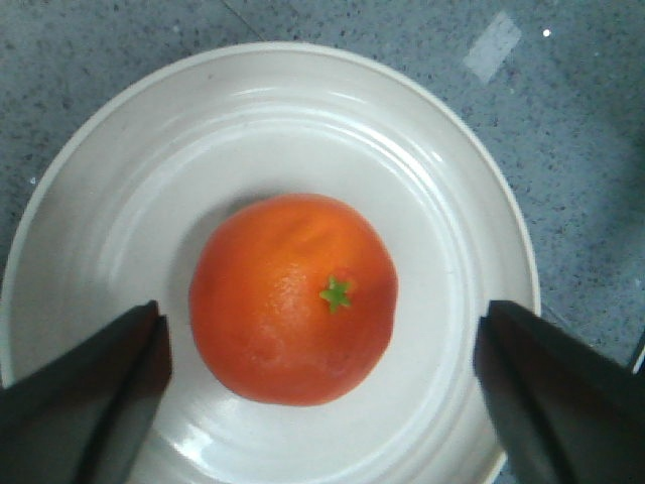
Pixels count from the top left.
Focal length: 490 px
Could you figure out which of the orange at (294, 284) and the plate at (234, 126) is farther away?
plate
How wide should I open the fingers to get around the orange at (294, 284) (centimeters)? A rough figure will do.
7
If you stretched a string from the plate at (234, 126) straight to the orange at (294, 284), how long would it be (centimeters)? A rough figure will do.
8
